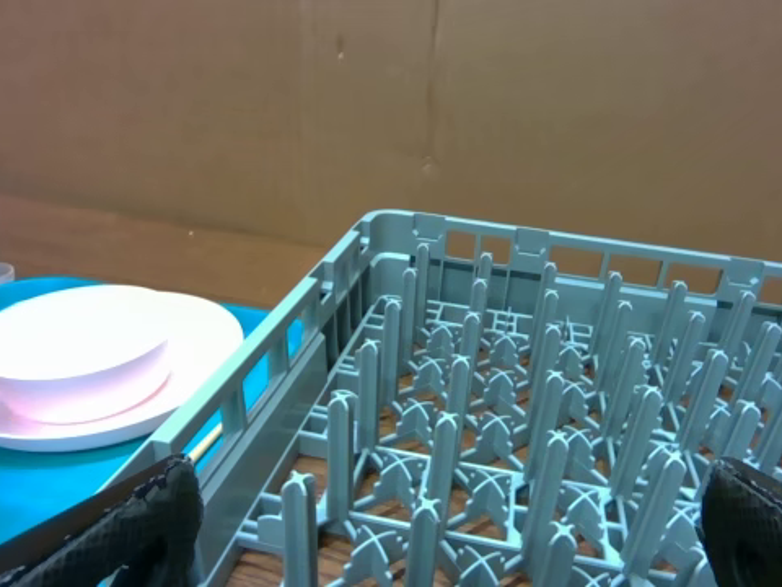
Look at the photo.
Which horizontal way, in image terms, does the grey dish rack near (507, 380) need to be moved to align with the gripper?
left
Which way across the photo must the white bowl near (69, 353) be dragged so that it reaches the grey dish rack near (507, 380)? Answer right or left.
right
